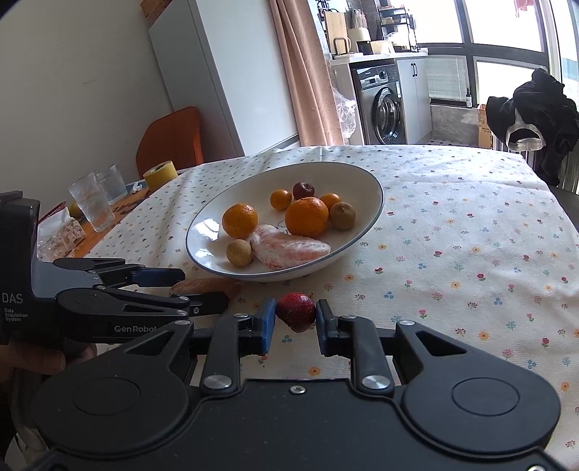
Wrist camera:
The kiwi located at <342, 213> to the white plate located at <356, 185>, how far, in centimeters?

5.4 centimeters.

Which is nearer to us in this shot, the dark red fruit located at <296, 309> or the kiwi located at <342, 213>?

The dark red fruit.

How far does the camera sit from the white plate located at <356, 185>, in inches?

11.3 inches.

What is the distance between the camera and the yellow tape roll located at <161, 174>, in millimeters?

550 millimeters.

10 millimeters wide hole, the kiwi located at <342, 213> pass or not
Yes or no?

No.

